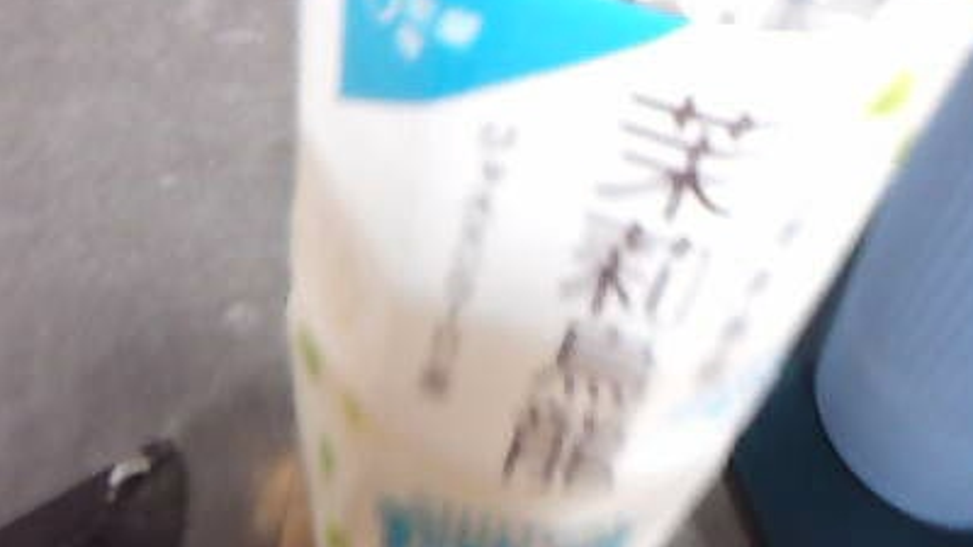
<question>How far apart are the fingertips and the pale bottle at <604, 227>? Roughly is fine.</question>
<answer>4 centimetres.</answer>
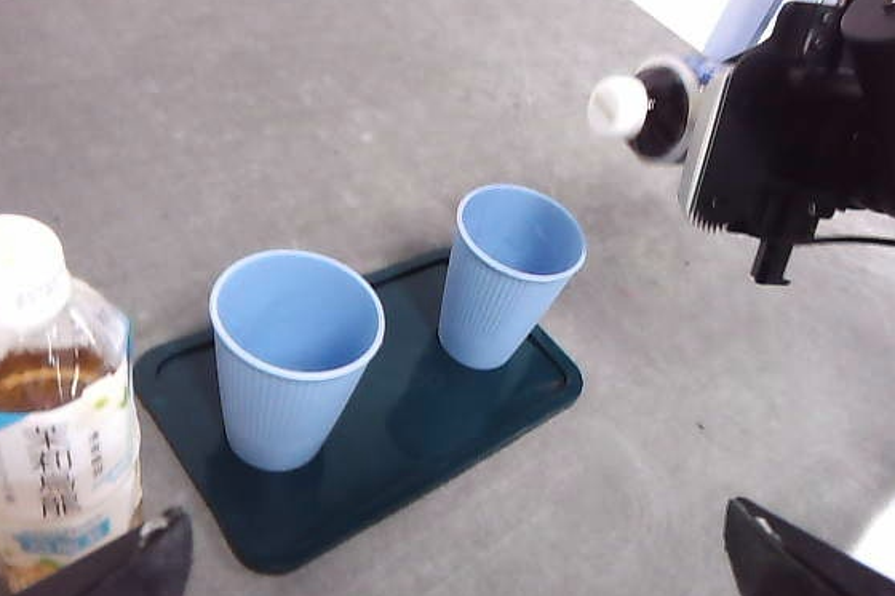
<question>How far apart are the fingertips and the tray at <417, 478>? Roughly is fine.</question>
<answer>32 centimetres.</answer>
